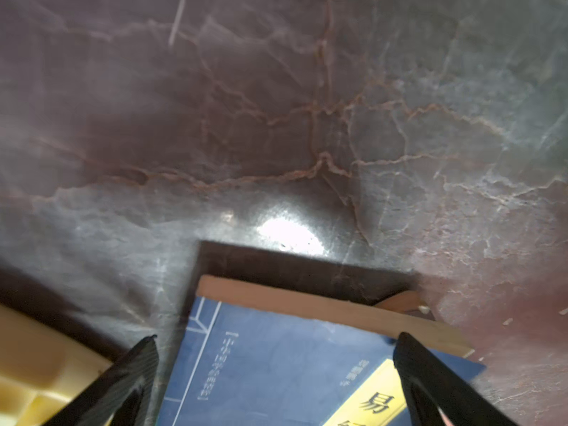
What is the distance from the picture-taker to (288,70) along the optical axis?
0.064m

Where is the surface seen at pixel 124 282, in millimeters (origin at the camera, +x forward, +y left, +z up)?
(86, 59, -24)

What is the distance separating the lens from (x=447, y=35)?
68 millimetres

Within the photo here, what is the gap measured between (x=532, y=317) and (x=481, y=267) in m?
0.090

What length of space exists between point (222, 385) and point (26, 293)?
8.0 cm

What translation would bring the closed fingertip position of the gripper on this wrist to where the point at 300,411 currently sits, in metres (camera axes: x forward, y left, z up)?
(0.028, -0.012, -0.043)

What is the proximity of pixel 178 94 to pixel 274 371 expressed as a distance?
0.340ft

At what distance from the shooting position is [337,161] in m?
0.080

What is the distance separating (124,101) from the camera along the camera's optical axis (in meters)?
0.059

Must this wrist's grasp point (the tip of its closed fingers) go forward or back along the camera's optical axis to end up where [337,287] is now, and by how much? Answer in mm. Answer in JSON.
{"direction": "forward", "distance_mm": 18}

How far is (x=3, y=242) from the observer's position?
0.070 metres

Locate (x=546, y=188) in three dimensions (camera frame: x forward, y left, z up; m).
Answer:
(0.108, -0.114, 0.010)

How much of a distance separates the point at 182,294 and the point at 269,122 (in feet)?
0.233

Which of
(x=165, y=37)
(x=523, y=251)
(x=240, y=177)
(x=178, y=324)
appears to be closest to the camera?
(x=165, y=37)

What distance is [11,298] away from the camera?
80 mm

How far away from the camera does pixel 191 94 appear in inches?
2.42

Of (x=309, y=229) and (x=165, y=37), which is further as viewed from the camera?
(x=309, y=229)

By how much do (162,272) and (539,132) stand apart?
148 millimetres

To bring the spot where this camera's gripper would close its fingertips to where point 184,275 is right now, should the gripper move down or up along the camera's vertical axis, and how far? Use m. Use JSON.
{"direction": "up", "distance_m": 0.028}

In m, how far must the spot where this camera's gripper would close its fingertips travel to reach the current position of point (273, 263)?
0.032

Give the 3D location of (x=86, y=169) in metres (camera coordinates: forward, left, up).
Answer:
(0.065, 0.055, 0.011)

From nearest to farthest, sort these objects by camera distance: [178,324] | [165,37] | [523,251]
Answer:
[165,37] < [178,324] < [523,251]

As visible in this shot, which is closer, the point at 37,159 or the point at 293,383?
the point at 37,159

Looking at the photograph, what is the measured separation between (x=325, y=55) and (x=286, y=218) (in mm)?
48

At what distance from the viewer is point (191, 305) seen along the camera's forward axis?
0.099 metres

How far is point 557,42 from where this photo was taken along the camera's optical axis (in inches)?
2.98

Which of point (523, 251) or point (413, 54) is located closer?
point (413, 54)
